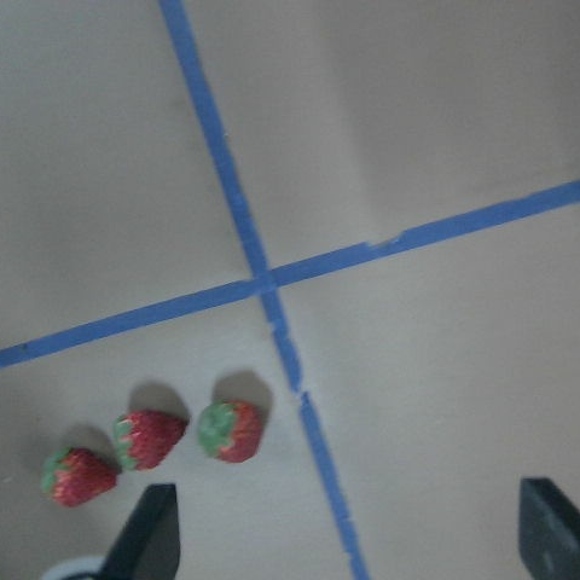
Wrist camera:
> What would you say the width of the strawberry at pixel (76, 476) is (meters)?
About 0.034 meters.
